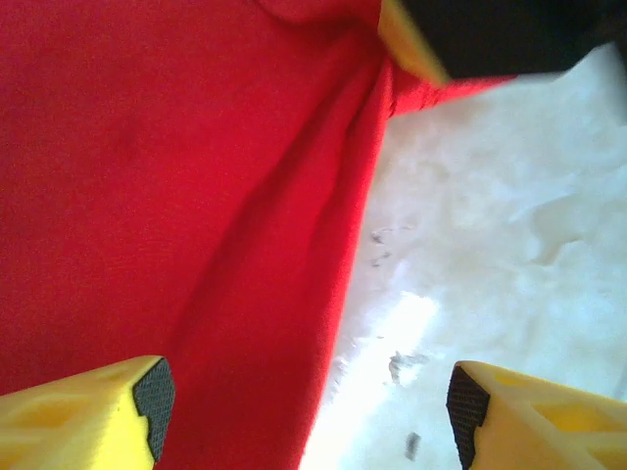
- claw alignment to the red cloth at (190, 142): 4.8 centimeters left / 3.9 centimeters up.
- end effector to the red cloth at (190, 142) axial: 8.5 centimeters.
